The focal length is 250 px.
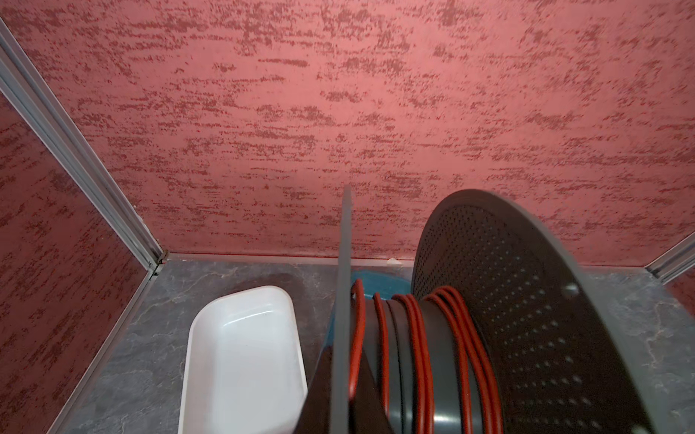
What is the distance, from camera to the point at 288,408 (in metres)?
0.39

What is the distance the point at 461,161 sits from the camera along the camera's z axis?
0.42 meters

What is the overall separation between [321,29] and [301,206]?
281 millimetres

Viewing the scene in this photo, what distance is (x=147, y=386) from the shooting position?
1.307 ft

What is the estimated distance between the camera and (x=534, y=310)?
0.09 metres

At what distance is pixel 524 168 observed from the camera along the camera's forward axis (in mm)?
434

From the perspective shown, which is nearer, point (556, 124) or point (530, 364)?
point (530, 364)

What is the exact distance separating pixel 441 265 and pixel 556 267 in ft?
0.24

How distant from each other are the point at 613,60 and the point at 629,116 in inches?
3.93

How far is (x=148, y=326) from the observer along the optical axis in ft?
1.51

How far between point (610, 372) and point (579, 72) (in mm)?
419

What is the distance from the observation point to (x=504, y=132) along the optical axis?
389mm

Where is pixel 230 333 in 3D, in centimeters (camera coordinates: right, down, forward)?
(-21.3, 19.8, 45.5)

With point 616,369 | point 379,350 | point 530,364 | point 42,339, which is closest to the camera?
point 616,369

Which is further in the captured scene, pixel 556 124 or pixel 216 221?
pixel 216 221

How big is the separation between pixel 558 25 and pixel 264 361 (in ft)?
1.97

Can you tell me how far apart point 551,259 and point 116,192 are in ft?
2.08

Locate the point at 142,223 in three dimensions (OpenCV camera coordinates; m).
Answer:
(-0.442, 0.013, 0.532)

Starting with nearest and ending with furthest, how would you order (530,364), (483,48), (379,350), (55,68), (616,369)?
(616,369), (530,364), (379,350), (483,48), (55,68)

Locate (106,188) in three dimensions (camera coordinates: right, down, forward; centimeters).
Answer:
(-43.9, -4.8, 44.7)

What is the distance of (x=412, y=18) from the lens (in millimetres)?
293

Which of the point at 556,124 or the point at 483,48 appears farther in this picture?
the point at 556,124

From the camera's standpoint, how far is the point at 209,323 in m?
0.43
